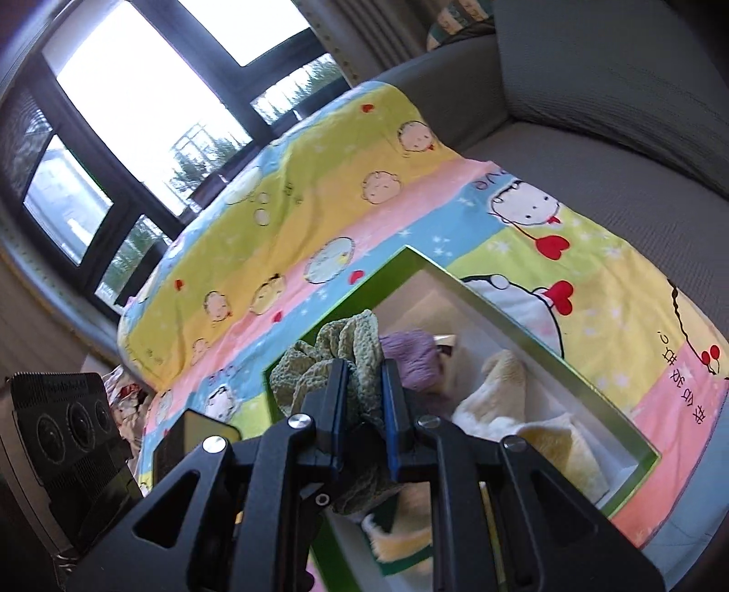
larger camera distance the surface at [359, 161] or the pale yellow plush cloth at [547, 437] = The surface at [359, 161]
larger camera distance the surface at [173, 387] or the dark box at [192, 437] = The surface at [173, 387]
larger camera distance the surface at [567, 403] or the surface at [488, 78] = The surface at [488, 78]
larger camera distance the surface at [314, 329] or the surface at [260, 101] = The surface at [260, 101]
